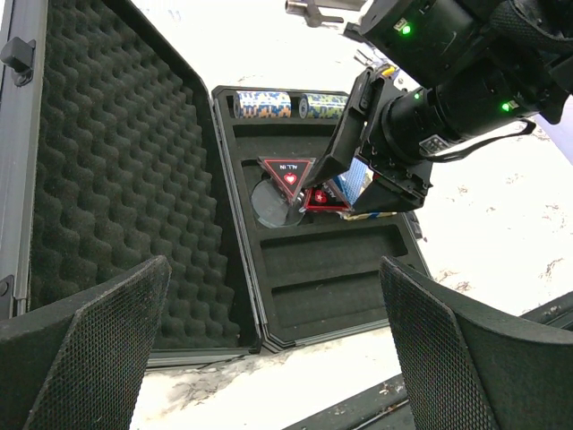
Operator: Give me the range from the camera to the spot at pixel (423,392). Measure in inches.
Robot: ~4.1 inches
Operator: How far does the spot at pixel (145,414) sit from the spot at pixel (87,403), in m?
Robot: ~0.260 metres
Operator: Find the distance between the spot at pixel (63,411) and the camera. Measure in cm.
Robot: ~8.1 centimetres
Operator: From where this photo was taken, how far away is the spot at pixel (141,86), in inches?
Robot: ~13.4 inches
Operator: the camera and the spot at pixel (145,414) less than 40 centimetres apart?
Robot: yes
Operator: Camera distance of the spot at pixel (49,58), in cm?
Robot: ~23.1 centimetres
